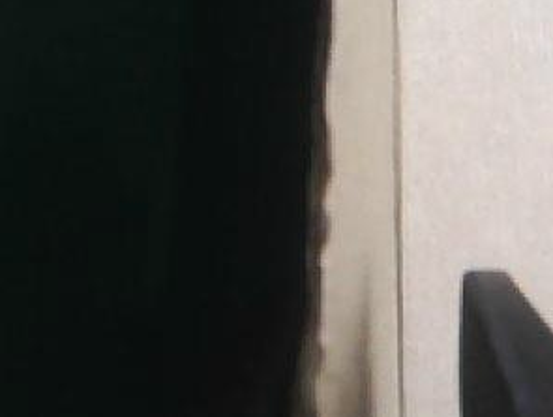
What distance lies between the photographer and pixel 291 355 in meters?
0.098

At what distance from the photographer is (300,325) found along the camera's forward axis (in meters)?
0.104

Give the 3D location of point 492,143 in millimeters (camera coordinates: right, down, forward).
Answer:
(42, -13, 180)

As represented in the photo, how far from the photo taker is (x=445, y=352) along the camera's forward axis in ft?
0.553

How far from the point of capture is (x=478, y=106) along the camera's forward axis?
0.583 ft

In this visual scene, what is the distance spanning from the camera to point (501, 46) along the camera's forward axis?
0.602 feet

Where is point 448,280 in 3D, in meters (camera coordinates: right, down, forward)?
(0.032, 0.013, 0.170)

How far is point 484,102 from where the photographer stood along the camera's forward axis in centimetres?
17.9

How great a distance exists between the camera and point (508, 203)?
183mm

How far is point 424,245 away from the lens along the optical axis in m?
0.166

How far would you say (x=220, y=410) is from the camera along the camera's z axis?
0.289ft
